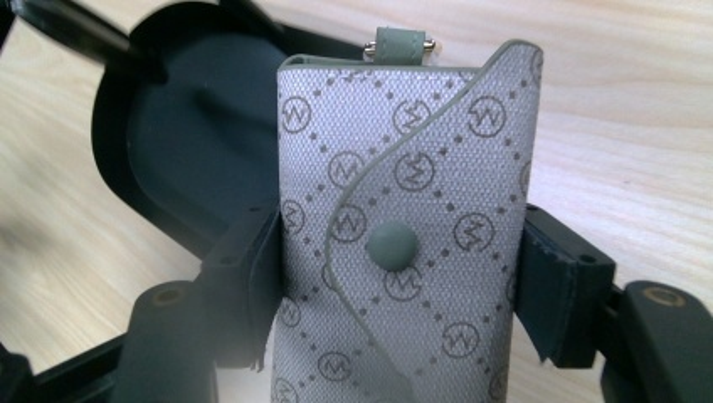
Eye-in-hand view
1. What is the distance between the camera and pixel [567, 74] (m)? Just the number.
0.187
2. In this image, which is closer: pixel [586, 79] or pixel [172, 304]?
pixel [172, 304]
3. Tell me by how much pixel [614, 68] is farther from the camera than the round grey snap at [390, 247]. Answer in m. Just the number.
0.103
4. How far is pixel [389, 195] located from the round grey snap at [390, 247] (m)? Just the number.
0.011
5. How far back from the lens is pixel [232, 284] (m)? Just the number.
0.068
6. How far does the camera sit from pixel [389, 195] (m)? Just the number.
0.077
